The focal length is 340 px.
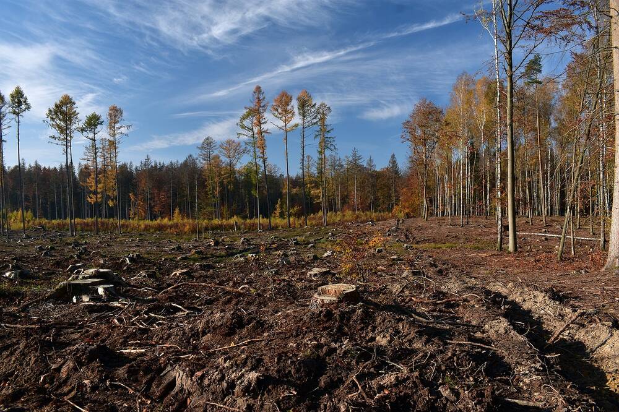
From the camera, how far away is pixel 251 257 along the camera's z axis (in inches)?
504

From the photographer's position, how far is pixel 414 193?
136 ft

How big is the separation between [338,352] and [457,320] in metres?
2.03

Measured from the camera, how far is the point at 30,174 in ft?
227

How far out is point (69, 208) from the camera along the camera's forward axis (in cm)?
3020

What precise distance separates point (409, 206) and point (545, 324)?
119ft

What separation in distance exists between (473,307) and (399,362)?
7.74ft

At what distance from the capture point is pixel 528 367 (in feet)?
11.0

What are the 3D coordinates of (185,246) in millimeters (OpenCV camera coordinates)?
(-6886, 2250, 18594)

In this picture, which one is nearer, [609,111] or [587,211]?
[609,111]

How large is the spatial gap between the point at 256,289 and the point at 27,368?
146 inches

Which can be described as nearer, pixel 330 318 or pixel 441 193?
pixel 330 318

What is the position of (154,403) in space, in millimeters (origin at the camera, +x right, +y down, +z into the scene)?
(-1462, 1859, 3160)

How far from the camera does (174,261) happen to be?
13.0 meters

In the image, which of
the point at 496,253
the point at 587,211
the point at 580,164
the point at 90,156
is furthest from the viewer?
the point at 90,156

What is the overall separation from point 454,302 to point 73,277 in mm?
8303

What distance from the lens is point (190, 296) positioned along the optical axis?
694 centimetres

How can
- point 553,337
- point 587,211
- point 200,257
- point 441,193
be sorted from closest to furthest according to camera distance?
point 553,337, point 200,257, point 587,211, point 441,193

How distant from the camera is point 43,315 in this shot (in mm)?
5980

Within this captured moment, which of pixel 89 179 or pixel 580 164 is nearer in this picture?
pixel 580 164

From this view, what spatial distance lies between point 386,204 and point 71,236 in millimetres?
42620

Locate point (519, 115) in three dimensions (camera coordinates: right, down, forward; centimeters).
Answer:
(968, -416, 1548)

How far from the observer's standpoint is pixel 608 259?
7402 millimetres
